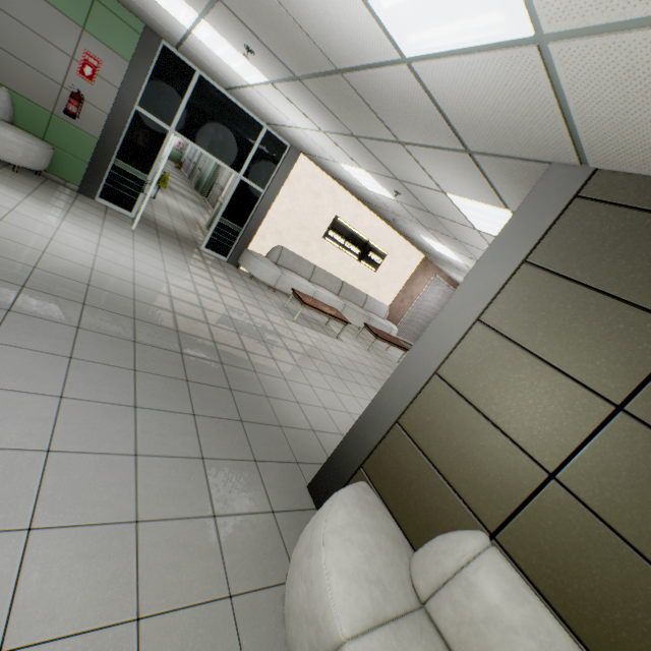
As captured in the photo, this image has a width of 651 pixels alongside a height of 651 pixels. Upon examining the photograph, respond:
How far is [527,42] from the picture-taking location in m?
1.59

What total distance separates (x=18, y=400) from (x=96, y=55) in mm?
6622

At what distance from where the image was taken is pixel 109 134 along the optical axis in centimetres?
630

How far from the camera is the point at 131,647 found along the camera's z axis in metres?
1.49

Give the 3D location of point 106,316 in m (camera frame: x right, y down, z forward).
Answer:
(-2.38, -0.09, 3.53)

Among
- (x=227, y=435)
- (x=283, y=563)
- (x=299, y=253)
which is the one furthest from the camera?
(x=299, y=253)

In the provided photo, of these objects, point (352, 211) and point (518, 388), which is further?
point (352, 211)

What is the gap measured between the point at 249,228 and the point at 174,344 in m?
5.29

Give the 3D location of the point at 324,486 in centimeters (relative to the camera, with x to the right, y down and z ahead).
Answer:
(0, 143, 289)

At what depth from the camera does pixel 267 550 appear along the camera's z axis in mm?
2275

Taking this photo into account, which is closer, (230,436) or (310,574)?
(310,574)

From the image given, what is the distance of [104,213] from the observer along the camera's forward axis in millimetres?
6375

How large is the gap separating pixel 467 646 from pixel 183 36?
755cm

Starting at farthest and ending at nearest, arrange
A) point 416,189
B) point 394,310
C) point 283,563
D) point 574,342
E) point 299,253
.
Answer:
1. point 394,310
2. point 299,253
3. point 416,189
4. point 283,563
5. point 574,342

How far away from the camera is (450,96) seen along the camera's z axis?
2322 mm

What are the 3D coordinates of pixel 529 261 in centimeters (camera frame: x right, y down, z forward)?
(140, -44, 223)

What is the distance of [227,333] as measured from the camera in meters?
4.91

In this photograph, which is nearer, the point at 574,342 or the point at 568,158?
the point at 574,342

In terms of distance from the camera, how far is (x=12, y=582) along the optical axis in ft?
4.77

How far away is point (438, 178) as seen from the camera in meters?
3.92

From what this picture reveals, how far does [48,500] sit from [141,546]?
567mm

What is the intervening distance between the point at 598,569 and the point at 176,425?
9.43 feet

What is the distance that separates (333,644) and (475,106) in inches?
127
